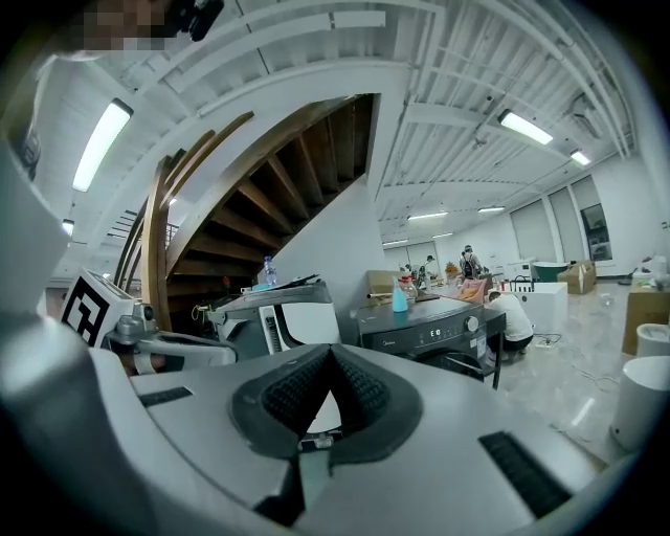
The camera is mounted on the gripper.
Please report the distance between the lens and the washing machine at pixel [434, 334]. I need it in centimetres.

56.3cm, roughly.

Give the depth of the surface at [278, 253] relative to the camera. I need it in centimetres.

206.4cm from the camera.

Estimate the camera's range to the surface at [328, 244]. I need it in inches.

82.6in or so.

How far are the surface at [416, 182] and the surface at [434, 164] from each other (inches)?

Around 23.0in.

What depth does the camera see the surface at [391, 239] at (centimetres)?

Estimated at 511.3cm.

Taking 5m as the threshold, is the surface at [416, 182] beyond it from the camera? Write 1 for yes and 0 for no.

0

